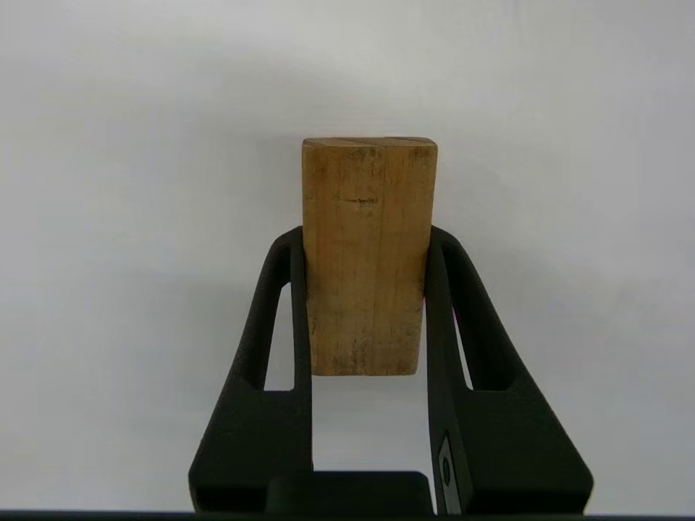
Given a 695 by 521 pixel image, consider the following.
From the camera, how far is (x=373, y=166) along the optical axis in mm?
116

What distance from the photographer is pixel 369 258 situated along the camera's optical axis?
0.125 m

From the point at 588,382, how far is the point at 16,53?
0.857 ft

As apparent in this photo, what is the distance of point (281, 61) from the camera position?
6.27 inches

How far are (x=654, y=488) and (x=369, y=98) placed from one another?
239 mm

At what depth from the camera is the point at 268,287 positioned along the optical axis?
4.50 inches

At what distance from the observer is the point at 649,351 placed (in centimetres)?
21.9

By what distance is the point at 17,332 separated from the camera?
172mm

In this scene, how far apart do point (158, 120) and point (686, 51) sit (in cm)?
19.3

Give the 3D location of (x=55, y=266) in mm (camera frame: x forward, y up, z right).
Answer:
(167, -2, -110)

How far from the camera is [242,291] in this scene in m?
0.181

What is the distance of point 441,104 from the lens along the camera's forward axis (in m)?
0.172

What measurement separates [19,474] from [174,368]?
8.5 cm

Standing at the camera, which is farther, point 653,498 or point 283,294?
point 653,498

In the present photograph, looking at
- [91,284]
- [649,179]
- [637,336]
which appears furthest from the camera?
[637,336]

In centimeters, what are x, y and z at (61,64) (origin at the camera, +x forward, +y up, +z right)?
(14.9, 6.5, -9.5)

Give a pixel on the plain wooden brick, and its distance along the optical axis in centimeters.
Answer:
[369,218], 12.1 centimeters

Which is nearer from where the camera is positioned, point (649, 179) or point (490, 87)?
point (490, 87)
